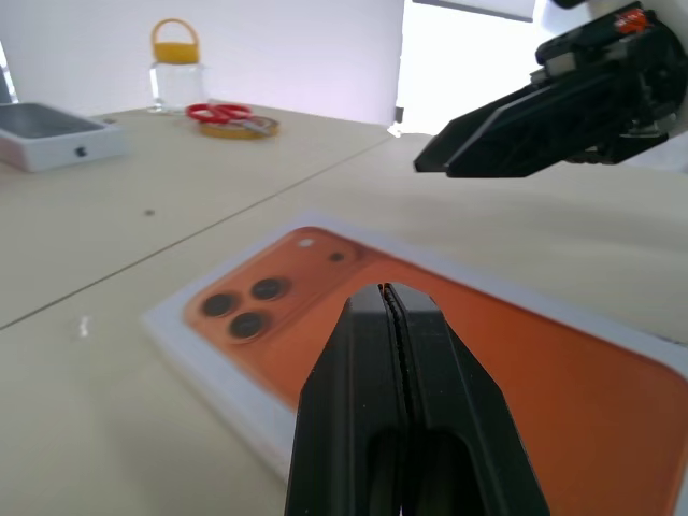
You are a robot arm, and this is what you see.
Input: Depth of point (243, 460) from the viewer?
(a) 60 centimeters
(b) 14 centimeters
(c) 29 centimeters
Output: b
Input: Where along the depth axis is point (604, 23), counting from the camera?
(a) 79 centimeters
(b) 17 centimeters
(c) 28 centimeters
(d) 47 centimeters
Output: b
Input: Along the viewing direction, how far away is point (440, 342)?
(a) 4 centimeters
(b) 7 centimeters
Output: b
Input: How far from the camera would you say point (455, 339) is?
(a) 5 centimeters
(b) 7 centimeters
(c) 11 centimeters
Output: b
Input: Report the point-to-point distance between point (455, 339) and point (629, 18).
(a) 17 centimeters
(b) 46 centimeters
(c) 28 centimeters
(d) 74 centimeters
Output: a
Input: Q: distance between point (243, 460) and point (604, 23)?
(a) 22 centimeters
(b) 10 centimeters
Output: a
